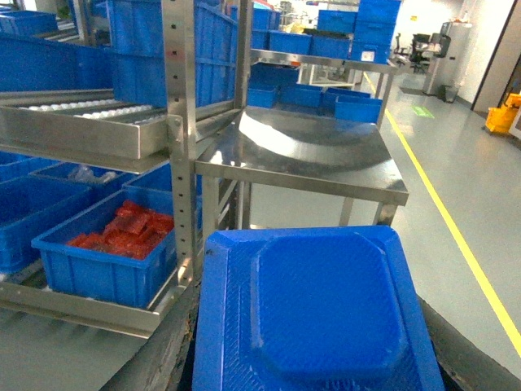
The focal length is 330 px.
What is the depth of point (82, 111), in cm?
100.7
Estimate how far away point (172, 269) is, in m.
1.12
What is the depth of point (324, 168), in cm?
90.3
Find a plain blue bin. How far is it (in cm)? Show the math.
Position in the image: (279, 327)
Opposite edges: (199, 308), (420, 308)
Span in the image = 420 - 199 = 221 px
Actual span ≈ 4.6 cm
Depth = focal length * actual span / span in the image = 330 * 4.6 / 221 = 6.9 cm
